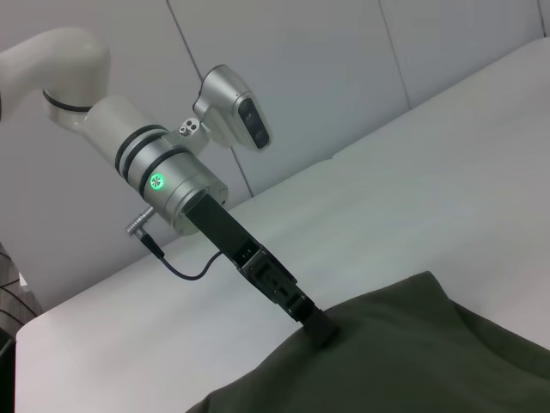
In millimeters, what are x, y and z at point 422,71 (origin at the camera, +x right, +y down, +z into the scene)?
(292, -279, 1073)

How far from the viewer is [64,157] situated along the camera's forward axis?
821 mm

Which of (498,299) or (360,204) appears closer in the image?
(498,299)

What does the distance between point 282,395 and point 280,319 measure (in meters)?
0.118

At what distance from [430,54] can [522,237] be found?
0.689 meters

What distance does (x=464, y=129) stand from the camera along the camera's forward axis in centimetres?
82.6

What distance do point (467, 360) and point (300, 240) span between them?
0.344 meters

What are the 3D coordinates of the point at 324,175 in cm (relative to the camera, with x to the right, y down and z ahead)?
(7.7, -5.7, 90.1)

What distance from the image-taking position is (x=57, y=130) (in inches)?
31.94

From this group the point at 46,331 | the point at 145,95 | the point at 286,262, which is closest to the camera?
the point at 286,262

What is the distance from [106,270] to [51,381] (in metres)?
0.297

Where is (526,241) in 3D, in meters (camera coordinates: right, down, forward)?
(0.221, 0.030, 0.472)

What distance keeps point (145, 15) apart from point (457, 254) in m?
0.621

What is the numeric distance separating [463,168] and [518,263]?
0.258m

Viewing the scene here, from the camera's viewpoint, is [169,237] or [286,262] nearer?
[286,262]

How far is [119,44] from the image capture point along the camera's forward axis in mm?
830

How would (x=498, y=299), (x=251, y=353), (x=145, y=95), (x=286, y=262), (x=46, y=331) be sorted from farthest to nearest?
(x=145, y=95) → (x=46, y=331) → (x=286, y=262) → (x=251, y=353) → (x=498, y=299)

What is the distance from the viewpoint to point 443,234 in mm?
543

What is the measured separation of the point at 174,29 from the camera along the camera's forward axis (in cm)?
86.0

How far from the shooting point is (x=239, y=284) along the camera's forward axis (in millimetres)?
638

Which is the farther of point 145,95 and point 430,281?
point 145,95

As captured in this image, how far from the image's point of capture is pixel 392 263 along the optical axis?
531 millimetres

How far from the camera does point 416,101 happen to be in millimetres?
1081
